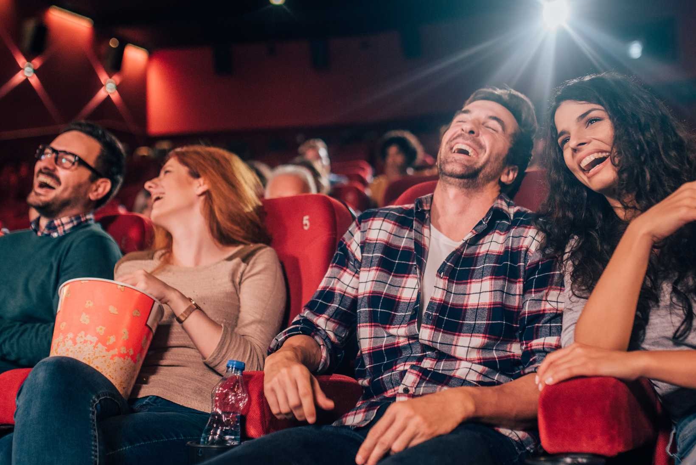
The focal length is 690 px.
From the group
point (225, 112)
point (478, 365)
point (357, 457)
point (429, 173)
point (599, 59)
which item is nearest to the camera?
point (357, 457)

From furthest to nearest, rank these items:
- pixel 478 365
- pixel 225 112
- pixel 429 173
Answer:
1. pixel 225 112
2. pixel 429 173
3. pixel 478 365

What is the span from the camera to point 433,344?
1236mm

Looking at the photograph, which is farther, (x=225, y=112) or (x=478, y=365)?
(x=225, y=112)

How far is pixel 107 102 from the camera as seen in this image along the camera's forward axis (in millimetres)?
8236

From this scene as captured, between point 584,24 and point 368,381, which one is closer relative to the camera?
point 368,381

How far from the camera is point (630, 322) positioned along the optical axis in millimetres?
1002

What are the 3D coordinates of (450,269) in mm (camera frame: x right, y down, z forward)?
(190, 69, 1283)

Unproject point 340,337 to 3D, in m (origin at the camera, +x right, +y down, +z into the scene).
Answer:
(-0.01, 0.20, 1.35)

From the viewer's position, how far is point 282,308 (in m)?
1.53

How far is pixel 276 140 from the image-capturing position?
27.9 feet

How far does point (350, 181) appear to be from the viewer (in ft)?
15.3

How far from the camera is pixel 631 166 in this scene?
3.80 ft

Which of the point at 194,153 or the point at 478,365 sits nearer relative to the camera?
the point at 478,365

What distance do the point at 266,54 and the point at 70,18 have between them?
2.28 metres

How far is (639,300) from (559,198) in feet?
0.86

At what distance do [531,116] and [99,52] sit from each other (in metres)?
7.58

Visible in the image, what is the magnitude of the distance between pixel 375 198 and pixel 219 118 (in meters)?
5.72

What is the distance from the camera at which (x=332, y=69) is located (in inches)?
341

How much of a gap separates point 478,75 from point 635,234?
7457 mm

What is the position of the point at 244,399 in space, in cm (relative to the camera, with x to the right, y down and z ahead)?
(-17, 28, 118)

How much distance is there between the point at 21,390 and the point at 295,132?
7635mm

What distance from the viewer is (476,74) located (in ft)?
26.7
